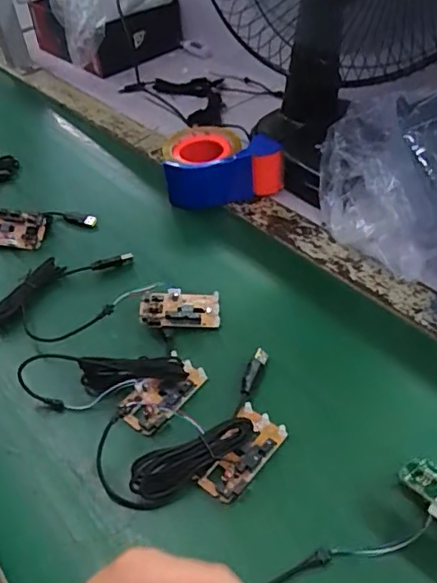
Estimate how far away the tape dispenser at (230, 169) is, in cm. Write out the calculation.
Opposite edges: (162, 168), (283, 168)
Real span ≈ 15.2 cm
Apparent span = 283 - 162 = 121 px
Focal length ≈ 550 px
Depth = focal length × real span / apparent span = 550 × 15.2 / 121 = 69.1 cm
